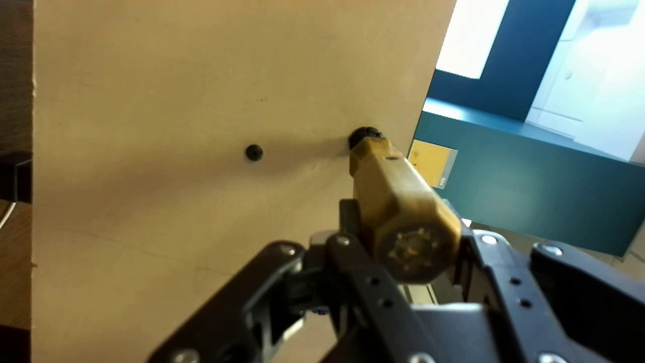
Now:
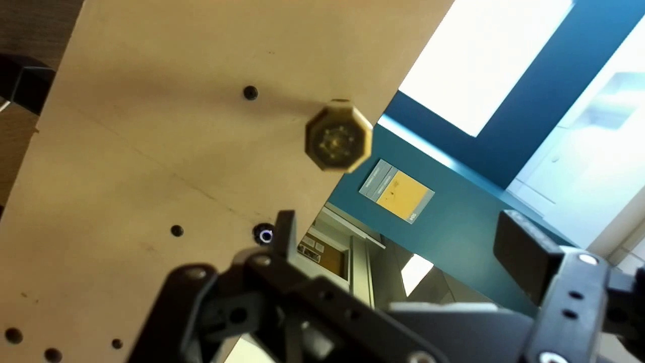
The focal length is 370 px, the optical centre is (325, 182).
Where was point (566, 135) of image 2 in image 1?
[572, 48]
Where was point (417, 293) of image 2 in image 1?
hidden
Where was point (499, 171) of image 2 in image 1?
[513, 105]
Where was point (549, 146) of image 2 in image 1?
[557, 65]
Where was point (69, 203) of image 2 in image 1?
[96, 330]
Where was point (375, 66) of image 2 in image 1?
[391, 76]
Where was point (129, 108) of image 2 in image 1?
[124, 211]
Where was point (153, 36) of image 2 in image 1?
[124, 123]
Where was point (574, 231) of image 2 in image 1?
[611, 144]
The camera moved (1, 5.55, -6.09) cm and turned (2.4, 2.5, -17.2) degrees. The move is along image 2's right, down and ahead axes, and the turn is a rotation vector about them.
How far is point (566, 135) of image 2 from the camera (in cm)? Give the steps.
Match in image 1: (572, 48)
Lens distortion: small
Without the rotation = (572, 48) rotated by (-2.4, -2.5, 17.2) degrees = (572, 142)
Disparity in y = 142 − 135 = 7 px, too small to triangulate
Depth by eye ≈ 275.3 cm
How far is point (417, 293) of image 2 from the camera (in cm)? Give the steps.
Match in image 1: hidden, so can't triangulate
Depth by eye ≈ 321.8 cm
